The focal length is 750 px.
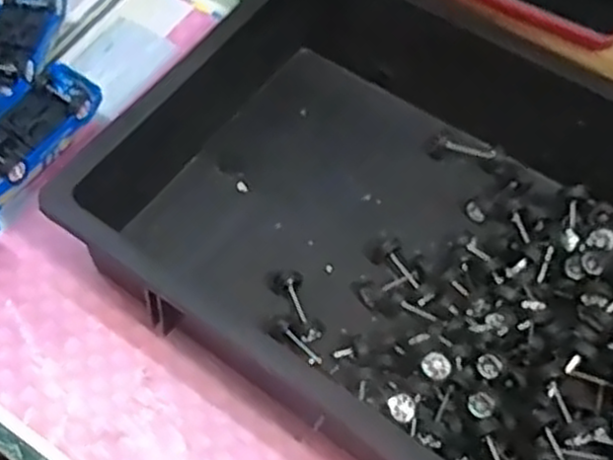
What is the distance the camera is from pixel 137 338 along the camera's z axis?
0.507 meters

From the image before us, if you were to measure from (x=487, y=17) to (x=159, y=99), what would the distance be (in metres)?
0.248

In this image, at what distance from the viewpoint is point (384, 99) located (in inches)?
25.00

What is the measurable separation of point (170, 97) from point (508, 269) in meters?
0.256

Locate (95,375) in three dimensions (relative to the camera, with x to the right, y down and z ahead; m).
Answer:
(-0.146, 0.100, 0.491)

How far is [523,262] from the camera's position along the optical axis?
54.7 cm

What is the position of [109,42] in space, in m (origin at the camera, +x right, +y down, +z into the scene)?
(-0.176, -0.164, 0.654)

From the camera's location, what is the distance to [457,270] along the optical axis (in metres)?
0.547

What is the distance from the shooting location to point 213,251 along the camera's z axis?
551 millimetres

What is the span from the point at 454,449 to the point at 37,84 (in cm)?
39.7

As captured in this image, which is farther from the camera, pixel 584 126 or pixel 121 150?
pixel 584 126

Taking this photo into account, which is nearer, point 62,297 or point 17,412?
point 17,412

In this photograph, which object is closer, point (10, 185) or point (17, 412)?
point (17, 412)

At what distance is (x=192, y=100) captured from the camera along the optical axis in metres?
0.537

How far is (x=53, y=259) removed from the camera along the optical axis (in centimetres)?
53.6

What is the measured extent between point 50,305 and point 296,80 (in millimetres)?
276

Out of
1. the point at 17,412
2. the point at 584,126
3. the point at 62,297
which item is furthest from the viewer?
the point at 584,126

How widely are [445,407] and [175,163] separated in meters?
0.259

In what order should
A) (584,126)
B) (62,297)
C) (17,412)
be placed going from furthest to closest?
(584,126)
(62,297)
(17,412)

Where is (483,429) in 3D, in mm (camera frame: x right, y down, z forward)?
(101, 121, 473)

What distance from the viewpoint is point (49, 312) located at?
51.2 cm

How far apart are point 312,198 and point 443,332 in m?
0.141

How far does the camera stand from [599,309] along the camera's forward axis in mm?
533
